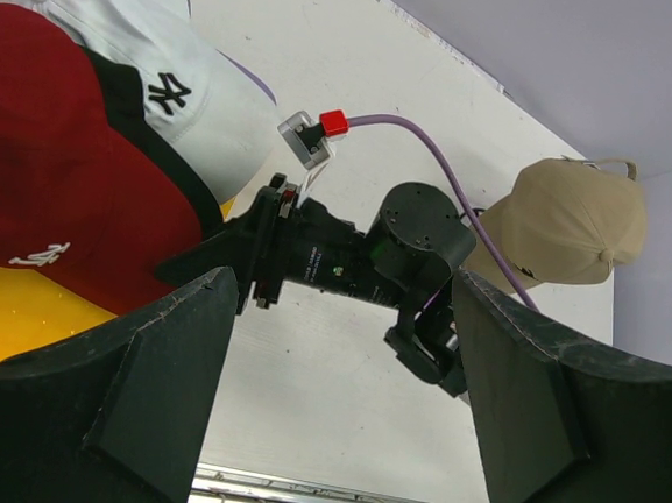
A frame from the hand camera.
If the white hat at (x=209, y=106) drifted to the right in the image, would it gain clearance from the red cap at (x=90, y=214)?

yes

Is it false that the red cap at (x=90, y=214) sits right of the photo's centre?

yes

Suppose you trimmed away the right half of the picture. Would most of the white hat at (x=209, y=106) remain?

yes

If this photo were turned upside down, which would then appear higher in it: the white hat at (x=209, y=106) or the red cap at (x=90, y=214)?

the red cap

